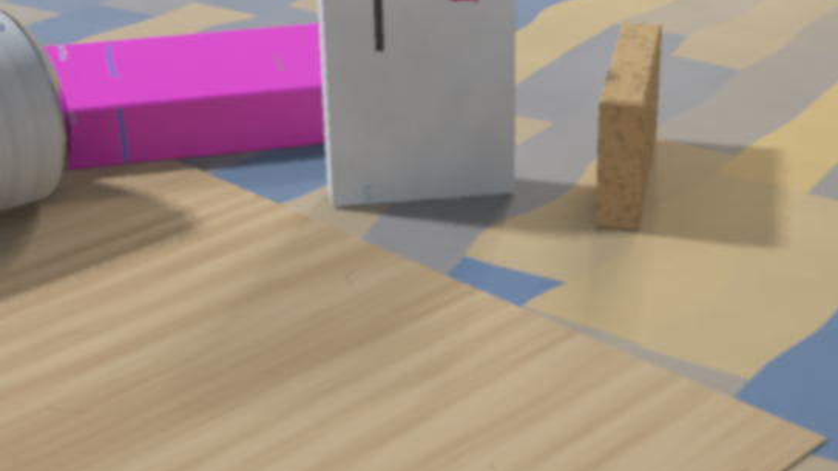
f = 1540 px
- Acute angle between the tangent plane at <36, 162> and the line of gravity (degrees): 16
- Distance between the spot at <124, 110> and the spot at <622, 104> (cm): 14.7
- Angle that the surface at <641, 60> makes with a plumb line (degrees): 90
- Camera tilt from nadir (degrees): 65
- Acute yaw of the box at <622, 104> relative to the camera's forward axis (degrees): 12
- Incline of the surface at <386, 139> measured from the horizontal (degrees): 90
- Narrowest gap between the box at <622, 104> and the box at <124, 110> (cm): 7.2
